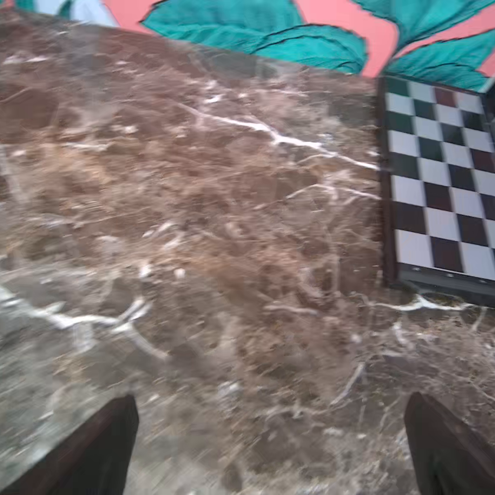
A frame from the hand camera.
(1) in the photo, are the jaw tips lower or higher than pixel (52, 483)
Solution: higher
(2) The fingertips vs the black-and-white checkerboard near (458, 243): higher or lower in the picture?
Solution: lower
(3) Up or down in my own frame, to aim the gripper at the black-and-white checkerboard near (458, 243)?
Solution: down
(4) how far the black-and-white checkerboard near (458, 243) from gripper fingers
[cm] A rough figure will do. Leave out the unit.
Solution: 25
